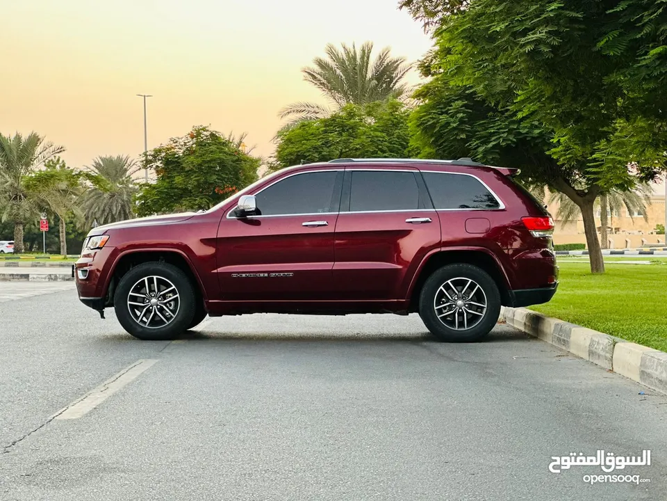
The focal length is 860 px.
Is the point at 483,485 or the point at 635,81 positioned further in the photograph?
the point at 635,81

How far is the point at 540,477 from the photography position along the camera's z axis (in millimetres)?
4344

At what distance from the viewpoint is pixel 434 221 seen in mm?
9477

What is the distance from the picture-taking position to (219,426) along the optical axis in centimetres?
541

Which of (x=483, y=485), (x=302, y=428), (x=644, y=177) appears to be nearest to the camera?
(x=483, y=485)

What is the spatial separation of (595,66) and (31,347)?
6952 mm

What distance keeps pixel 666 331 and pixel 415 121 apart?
508 inches

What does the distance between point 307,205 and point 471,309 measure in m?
2.16

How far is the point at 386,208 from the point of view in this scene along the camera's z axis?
9.62 meters

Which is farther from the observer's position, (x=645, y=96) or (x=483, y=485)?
(x=645, y=96)

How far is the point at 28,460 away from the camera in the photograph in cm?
463

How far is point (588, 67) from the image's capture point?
387 inches

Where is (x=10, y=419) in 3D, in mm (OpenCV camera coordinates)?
(-2114, 1101, 5633)

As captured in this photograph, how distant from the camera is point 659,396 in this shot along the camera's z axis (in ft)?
21.2

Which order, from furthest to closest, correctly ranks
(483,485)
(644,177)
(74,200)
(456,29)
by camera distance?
(74,200) → (644,177) → (456,29) → (483,485)

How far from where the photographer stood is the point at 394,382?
7023mm

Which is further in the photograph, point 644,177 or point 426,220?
point 644,177

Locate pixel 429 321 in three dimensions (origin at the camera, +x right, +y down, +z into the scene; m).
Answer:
(1.05, 0.78, 9.49)

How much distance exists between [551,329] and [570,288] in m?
7.36

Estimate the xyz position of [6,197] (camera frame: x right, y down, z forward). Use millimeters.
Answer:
(-21939, -3567, 57844)

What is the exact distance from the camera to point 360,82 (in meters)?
44.7

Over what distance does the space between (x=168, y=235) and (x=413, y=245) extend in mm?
2740

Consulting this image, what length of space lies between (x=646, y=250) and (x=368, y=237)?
46.0m
